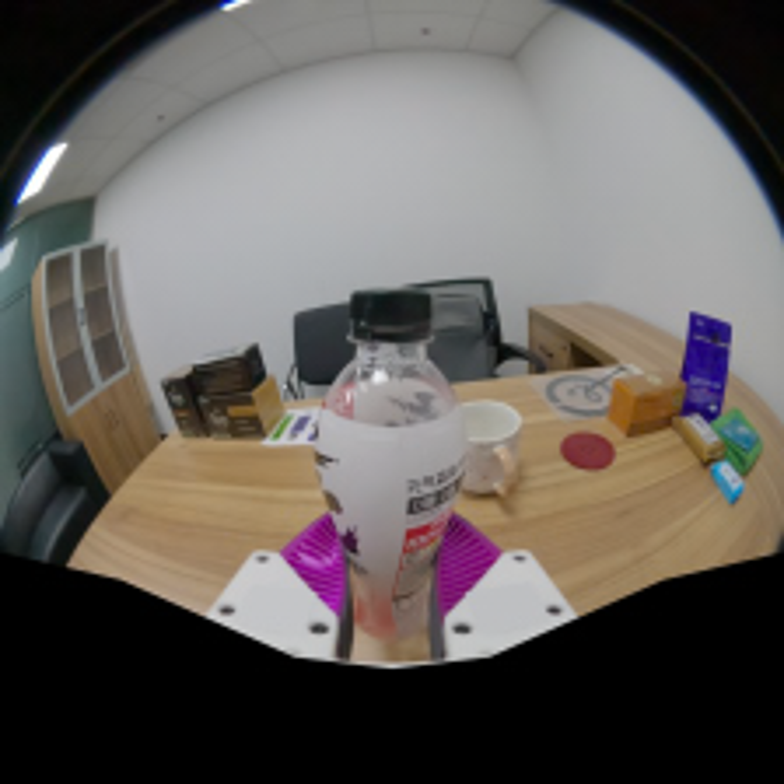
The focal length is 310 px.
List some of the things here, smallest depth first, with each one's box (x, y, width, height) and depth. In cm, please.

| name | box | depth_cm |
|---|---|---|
| red round coaster | [560, 434, 56, 35] | 37.5 |
| white mug | [462, 399, 60, 98] | 37.9 |
| black box | [192, 343, 74, 53] | 49.4 |
| black box | [196, 374, 88, 67] | 53.0 |
| black box | [161, 368, 49, 70] | 53.2 |
| wooden cabinet | [528, 308, 88, 63] | 98.8 |
| black office chair | [427, 294, 70, 88] | 115.6 |
| black office chair | [410, 276, 136, 102] | 126.5 |
| black office chair | [284, 301, 73, 98] | 147.7 |

